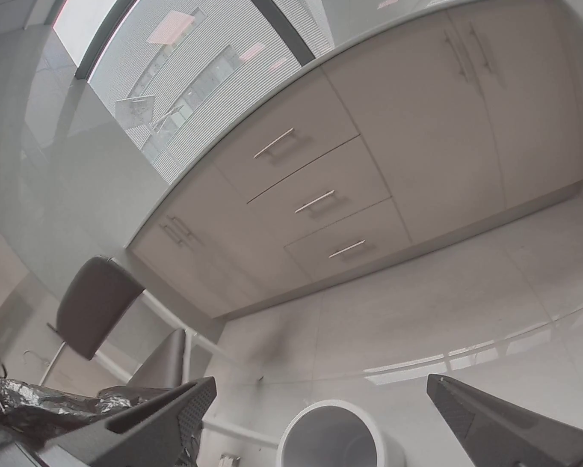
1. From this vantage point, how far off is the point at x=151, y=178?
1.387 meters.
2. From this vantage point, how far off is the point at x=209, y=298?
1.205 meters.
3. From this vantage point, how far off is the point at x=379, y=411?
0.465 meters.
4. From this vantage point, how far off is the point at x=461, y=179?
0.576 meters.
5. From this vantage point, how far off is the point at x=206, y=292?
1.180 meters.
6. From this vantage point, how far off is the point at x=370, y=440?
0.403 meters.
